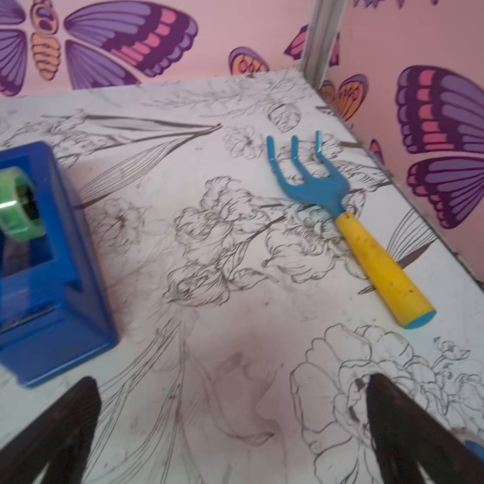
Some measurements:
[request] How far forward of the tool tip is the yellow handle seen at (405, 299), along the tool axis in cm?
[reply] 9.8 centimetres.
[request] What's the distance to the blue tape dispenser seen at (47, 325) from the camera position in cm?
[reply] 14.7 centimetres.
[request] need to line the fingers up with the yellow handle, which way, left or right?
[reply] Right.
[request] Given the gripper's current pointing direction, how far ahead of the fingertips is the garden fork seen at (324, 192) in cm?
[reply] 20.3 centimetres.
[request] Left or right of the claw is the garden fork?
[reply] Right.
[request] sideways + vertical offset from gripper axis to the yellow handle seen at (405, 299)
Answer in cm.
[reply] Right: 12.6 centimetres and down: 3.9 centimetres.
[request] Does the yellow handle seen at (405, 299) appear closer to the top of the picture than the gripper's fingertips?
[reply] Yes.
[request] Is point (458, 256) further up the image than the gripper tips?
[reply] Yes.
